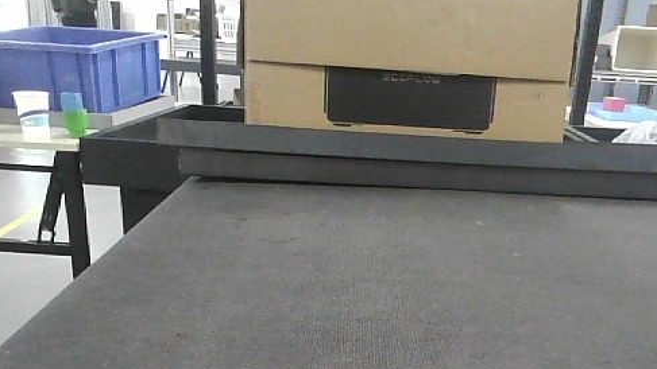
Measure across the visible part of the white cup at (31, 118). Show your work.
Actual size ≈ 9.1 cm
Edge pixels: (31, 90), (31, 138)
Size in pixels = 138 - 90 = 48 px
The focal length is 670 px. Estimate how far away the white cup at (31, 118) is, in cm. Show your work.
Distance from the camera = focal length × actual size / size in pixels = 670 × 9.1 / 48 = 127.0 cm
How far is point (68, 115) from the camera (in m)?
1.296
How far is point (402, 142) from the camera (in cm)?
93.1
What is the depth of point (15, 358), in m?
0.446
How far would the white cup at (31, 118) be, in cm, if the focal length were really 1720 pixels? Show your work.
Distance from the camera = focal length × actual size / size in pixels = 1720 × 9.1 / 48 = 326.1 cm
